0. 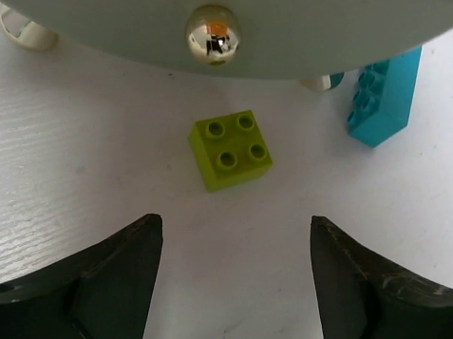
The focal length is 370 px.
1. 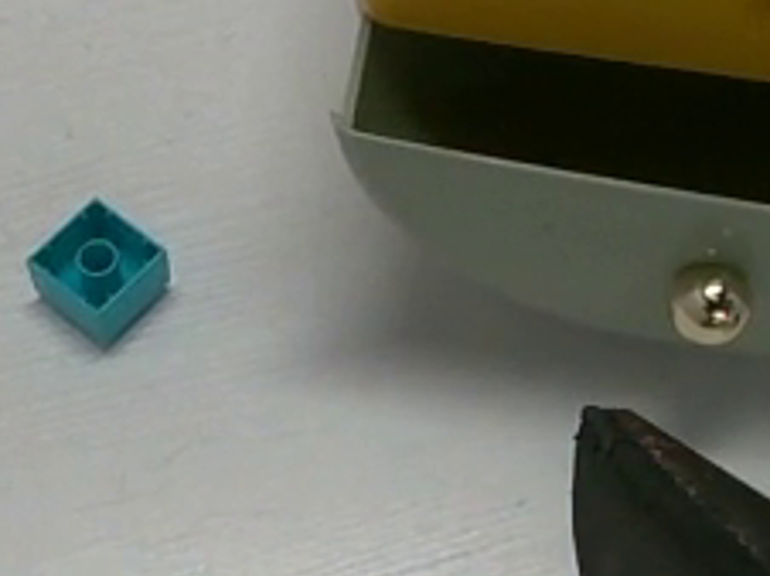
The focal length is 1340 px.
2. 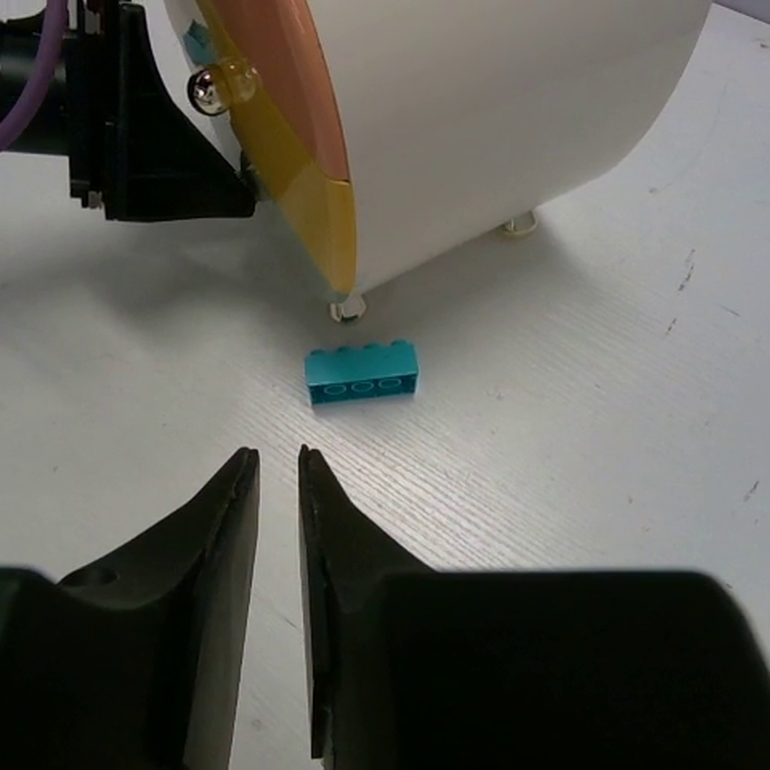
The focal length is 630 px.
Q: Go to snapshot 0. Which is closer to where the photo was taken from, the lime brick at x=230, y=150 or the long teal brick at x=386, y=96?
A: the lime brick
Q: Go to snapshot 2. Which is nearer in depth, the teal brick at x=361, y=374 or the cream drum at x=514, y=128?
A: the cream drum
